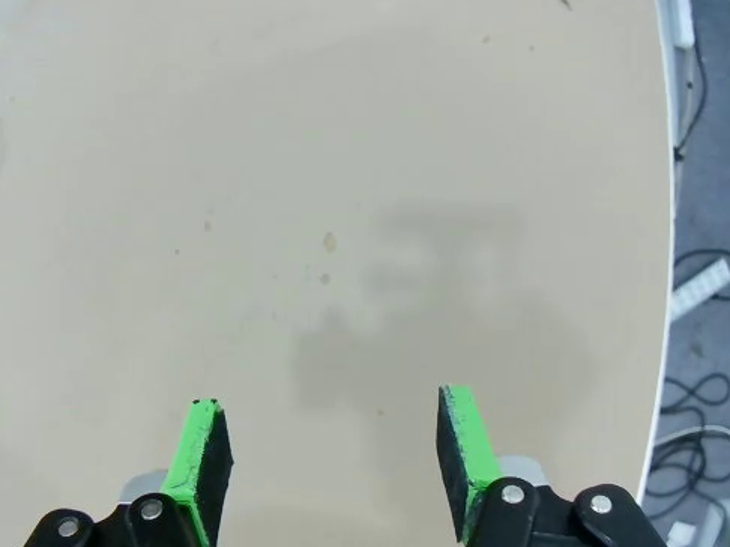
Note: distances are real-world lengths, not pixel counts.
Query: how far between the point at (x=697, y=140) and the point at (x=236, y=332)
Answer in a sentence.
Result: It's about 1242 mm.
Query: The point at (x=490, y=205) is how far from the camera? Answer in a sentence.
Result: The camera is 328 mm from the point at (x=490, y=205).
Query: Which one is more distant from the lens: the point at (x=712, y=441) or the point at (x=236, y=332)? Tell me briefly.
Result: The point at (x=712, y=441).
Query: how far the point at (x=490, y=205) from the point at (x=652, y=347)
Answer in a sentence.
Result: The distance is about 147 mm.
